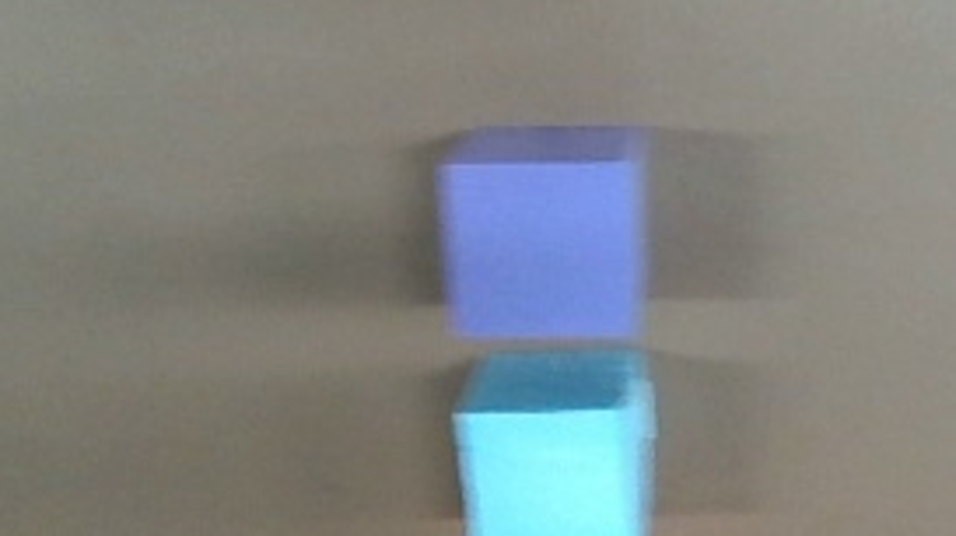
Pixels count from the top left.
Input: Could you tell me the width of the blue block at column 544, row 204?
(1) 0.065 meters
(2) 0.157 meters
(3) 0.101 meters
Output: 1
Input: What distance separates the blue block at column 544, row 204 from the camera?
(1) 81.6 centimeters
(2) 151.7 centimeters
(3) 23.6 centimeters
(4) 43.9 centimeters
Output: 4
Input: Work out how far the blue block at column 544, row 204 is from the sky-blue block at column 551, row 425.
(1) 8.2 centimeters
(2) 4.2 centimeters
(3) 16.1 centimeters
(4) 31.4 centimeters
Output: 1
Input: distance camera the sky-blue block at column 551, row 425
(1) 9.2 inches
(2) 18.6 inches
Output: 2
